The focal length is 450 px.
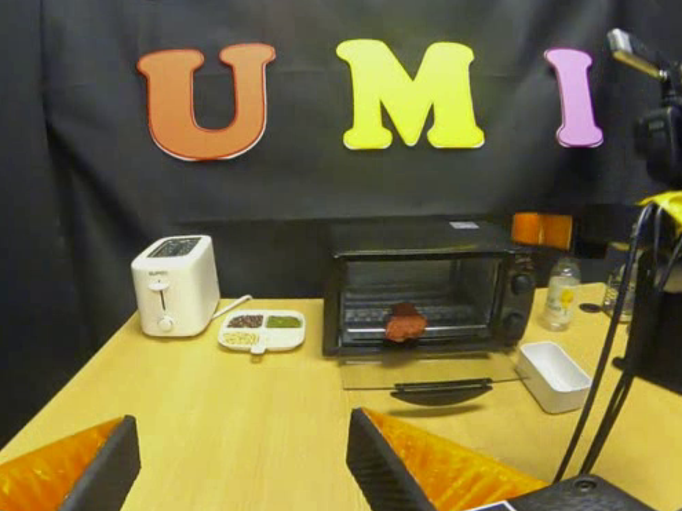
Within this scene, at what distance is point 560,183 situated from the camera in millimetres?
1004

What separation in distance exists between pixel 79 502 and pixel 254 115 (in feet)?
3.038

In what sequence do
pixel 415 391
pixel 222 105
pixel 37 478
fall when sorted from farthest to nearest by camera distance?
pixel 222 105 → pixel 415 391 → pixel 37 478

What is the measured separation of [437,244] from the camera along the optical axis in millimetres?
664

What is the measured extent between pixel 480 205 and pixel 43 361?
3.595 ft

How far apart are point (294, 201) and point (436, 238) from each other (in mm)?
368

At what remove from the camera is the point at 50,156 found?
796mm

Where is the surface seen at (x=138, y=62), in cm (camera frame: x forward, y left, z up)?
(82.0, 43.4, 49.5)

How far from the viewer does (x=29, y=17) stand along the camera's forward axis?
2.128ft

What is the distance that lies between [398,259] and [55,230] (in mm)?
741

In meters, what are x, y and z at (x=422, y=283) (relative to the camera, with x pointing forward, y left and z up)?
(0.862, -0.163, -0.062)

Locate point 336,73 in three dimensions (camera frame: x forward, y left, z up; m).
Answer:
(0.903, -0.006, 0.455)

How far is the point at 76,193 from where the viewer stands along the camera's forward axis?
0.860 metres

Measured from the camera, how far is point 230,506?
0.362m

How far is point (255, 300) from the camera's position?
0.908 m

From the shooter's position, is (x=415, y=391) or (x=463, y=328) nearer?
(x=415, y=391)

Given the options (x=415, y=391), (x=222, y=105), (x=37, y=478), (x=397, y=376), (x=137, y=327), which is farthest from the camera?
(x=222, y=105)

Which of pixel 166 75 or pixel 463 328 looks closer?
pixel 463 328

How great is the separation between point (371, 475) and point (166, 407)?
0.486 meters

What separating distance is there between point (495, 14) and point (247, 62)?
63.8cm

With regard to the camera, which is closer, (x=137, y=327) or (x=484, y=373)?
(x=484, y=373)

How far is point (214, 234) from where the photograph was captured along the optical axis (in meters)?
0.934

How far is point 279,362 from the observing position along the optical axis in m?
0.661
